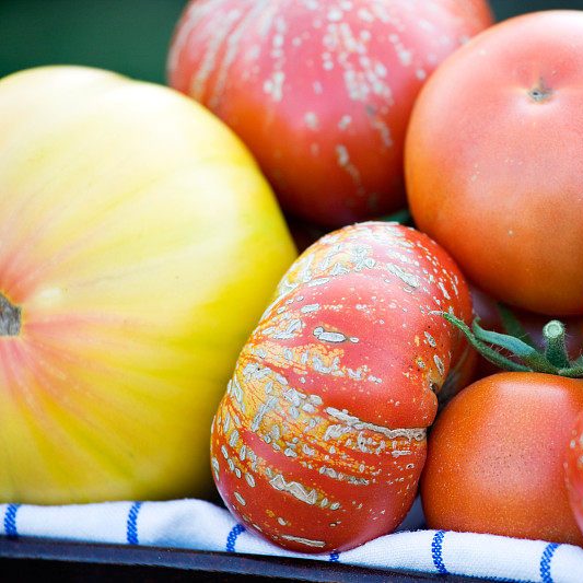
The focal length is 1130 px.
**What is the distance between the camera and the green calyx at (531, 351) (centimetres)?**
That's 27.3 centimetres.

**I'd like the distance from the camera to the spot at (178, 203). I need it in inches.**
I'd say 11.6 inches.

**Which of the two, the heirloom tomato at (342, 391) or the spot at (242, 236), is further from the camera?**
It's the spot at (242, 236).

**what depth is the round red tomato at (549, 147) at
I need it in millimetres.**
Roughly 278 millimetres.

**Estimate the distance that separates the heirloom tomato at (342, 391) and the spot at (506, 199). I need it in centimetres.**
They're about 6.8 centimetres apart.

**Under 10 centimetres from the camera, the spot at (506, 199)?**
no

